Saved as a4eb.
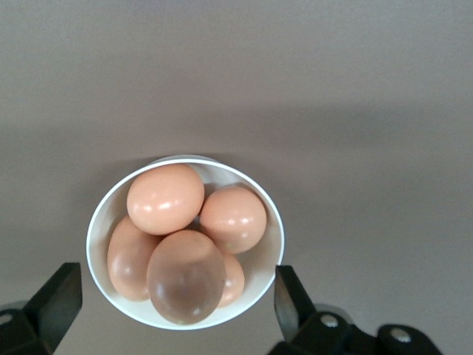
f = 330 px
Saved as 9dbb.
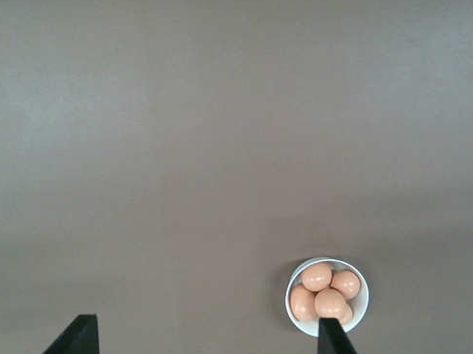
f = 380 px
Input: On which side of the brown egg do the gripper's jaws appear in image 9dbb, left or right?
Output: Left
